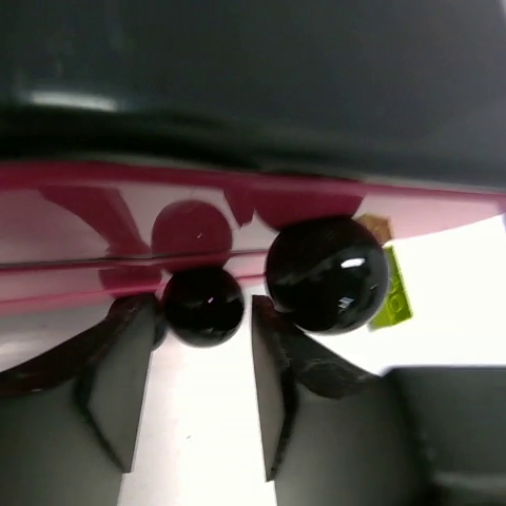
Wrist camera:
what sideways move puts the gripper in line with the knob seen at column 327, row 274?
Right by 3.1 cm.
